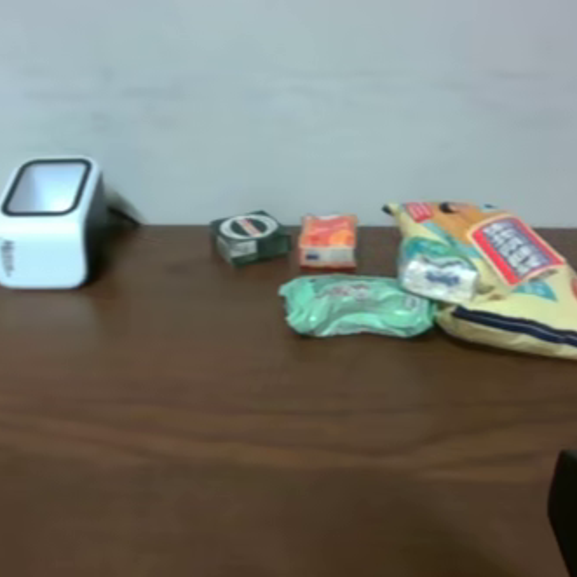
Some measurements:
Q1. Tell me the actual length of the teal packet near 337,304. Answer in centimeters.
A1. At its longest, the teal packet near 337,304 measures roughly 10.4 cm.

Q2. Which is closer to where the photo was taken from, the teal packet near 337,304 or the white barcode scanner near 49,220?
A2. Comparing the teal packet near 337,304 and the white barcode scanner near 49,220, the smaller distance from the camera belongs to the teal packet.

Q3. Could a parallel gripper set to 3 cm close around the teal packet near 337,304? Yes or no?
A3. No.

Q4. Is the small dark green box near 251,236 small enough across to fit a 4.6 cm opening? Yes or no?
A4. No.

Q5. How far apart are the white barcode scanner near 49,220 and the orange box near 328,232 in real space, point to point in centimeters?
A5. The direct distance between the white barcode scanner near 49,220 and the orange box near 328,232 works out to 24.2 cm.

